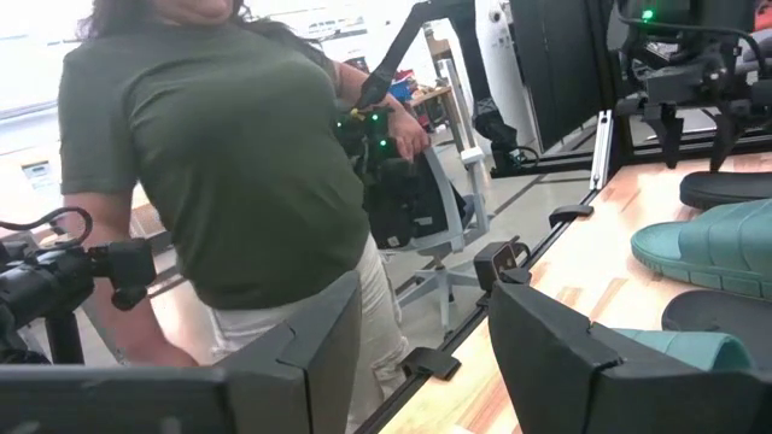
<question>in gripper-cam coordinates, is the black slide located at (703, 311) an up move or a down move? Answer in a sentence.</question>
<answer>From the wrist cam's viewpoint, getting the tool on the black slide located at (703, 311) means going down.</answer>
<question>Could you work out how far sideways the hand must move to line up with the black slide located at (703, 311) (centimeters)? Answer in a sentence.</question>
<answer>Lining my fingers up with the black slide located at (703, 311) takes a sideways move of 26.4 cm to the right.</answer>
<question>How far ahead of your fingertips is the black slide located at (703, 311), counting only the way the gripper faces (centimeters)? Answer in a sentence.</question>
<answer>The along-axis distance from the fingertips to the black slide located at (703, 311) works out to 18.9 cm.</answer>
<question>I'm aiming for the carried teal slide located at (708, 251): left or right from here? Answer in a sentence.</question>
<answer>Horizontally, the carried teal slide located at (708, 251) is offset from the gripper to the right.</answer>
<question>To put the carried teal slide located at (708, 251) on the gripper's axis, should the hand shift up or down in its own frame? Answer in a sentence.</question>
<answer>For pointing at the carried teal slide located at (708, 251), the required vertical shift in the gripper's own frame is down.</answer>
